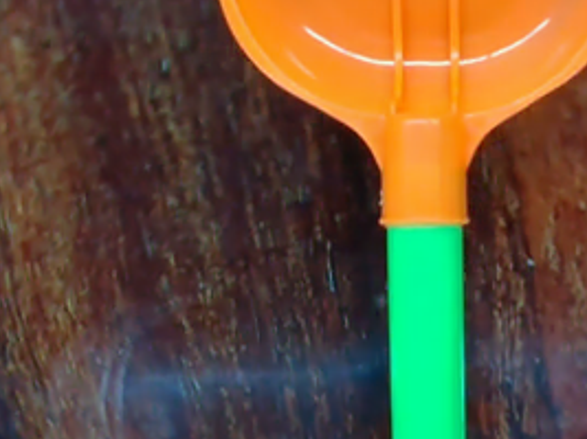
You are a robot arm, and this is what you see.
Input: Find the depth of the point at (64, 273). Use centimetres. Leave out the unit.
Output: 32.7
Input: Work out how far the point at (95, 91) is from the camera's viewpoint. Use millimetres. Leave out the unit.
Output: 303
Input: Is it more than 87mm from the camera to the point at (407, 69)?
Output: yep
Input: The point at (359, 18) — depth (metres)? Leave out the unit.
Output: 0.174
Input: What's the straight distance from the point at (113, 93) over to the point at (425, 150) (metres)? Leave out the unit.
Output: 0.156
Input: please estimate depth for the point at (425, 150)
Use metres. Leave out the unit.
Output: 0.167
